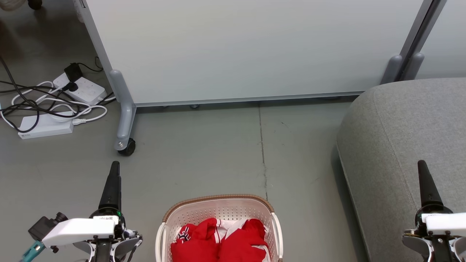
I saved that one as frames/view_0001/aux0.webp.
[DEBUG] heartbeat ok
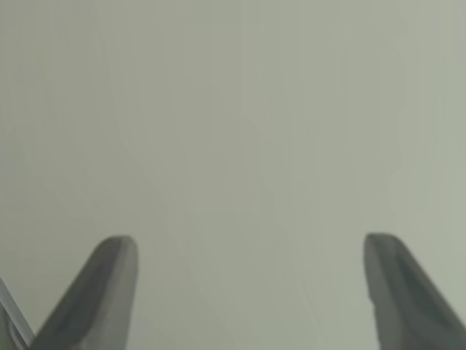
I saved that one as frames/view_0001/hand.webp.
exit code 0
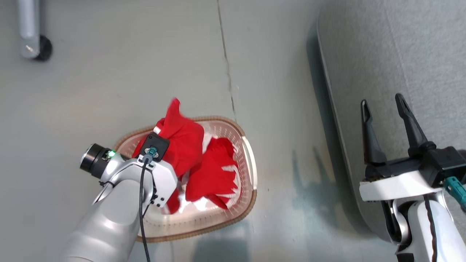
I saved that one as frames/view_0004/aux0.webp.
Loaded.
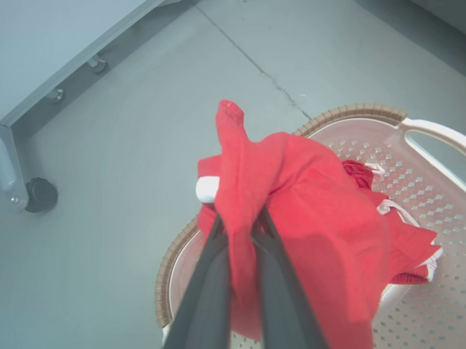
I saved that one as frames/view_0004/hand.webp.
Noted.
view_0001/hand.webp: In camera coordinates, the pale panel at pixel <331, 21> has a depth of 0.62 m.
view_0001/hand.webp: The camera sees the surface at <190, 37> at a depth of 0.64 m.
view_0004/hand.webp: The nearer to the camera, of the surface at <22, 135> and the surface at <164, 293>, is the surface at <164, 293>.
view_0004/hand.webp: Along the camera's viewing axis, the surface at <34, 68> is 0.44 m out.
